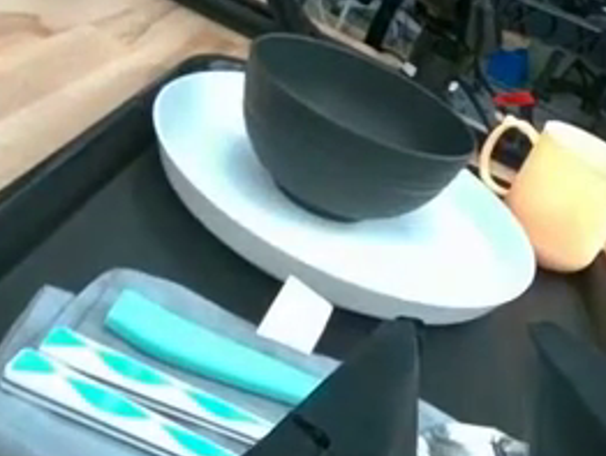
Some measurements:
**Question:** how wide is the white label at (297, 315), more than 2.3 inches? (Y/N)
**Answer:** N.

**Question:** How long would a straight line from the solid teal handle at (190, 348) to the white label at (297, 315) be? No need to be exact.
**Answer:** 2 inches.

